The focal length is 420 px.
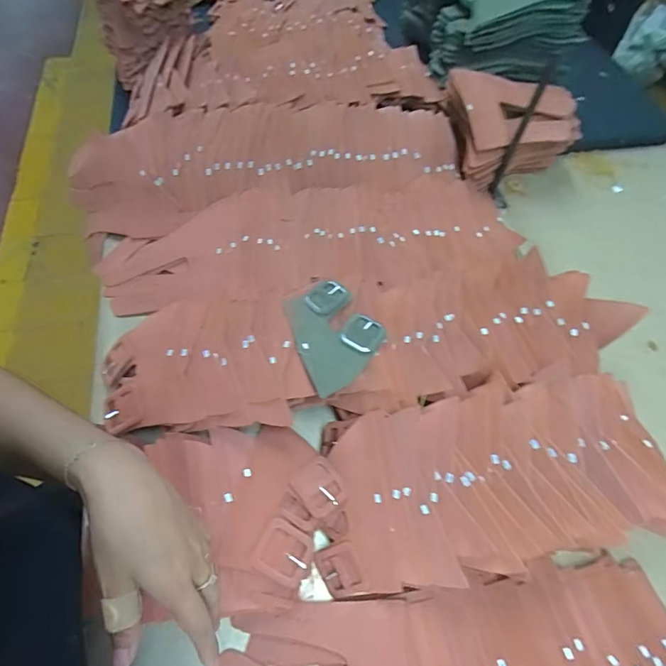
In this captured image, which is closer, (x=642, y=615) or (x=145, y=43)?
(x=642, y=615)

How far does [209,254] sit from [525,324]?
1.349 ft

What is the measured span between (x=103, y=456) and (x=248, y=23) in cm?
79.3

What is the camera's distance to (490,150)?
0.619 m

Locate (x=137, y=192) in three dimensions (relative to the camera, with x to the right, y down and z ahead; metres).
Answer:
(-0.276, -0.199, 0.590)

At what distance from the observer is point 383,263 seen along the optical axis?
564 millimetres

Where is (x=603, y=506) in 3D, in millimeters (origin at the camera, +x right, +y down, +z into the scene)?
(245, 157, 378)

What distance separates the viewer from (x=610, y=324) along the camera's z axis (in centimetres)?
50.2

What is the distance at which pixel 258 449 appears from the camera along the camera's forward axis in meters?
0.444

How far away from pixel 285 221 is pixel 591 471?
467 millimetres

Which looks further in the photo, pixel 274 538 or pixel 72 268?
pixel 72 268

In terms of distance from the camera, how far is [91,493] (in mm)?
280

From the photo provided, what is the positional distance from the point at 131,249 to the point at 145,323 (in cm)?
13.2

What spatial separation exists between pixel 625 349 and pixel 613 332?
0.079 metres

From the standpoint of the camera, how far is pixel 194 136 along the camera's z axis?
0.578 meters

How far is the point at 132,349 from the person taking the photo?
1.607ft

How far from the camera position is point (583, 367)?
471 mm

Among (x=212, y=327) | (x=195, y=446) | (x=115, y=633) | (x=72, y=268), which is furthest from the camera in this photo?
(x=72, y=268)

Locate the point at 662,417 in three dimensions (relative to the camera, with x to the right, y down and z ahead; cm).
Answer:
(41.1, 10.5, 52.2)

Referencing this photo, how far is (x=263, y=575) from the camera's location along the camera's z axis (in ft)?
1.249

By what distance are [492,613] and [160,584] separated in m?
0.300

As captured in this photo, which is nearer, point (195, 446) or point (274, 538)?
point (274, 538)

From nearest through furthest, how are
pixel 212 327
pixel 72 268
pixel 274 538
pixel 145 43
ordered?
pixel 274 538 < pixel 212 327 < pixel 145 43 < pixel 72 268
